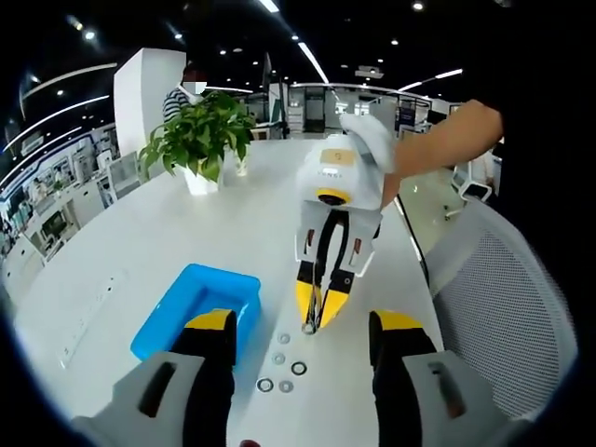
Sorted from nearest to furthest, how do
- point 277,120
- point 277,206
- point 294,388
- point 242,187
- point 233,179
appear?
point 294,388
point 277,206
point 242,187
point 233,179
point 277,120

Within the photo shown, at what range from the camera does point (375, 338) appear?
81 millimetres

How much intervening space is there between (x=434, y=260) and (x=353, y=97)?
6.247 m

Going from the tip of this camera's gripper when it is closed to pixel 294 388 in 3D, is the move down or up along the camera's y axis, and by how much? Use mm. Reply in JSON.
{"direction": "down", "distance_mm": 121}

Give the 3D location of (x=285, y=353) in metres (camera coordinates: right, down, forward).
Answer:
(-0.021, 0.155, 0.200)

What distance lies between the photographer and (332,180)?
13.5 cm

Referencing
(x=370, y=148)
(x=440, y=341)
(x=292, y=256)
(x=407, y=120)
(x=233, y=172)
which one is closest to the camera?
(x=370, y=148)

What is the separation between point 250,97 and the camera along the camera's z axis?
15.660 ft

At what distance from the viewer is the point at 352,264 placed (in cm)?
18.2

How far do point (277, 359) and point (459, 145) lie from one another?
355mm

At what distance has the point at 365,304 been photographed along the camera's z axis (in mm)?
260

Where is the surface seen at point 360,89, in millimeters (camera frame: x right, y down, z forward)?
(1778, -4102, 4805)

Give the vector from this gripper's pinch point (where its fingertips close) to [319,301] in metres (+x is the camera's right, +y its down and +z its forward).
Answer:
(0.015, 0.022, 0.081)

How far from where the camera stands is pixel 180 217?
1.591 ft

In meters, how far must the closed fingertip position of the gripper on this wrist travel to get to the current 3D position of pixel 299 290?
0.080

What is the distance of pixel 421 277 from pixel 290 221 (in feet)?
1.005

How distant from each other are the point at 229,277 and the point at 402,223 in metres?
0.401

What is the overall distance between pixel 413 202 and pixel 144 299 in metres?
2.826

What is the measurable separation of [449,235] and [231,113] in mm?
636

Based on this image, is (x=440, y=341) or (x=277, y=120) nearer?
(x=440, y=341)

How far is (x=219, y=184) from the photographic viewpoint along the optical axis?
636mm

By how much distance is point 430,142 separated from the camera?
198mm

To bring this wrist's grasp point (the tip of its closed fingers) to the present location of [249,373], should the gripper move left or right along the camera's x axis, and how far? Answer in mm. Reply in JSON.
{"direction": "left", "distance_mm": 65}

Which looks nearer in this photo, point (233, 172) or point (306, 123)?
point (233, 172)

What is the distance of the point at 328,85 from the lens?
4.894 m

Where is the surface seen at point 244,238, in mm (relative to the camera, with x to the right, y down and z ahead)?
(-122, 30, 402)

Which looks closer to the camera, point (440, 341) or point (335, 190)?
point (335, 190)
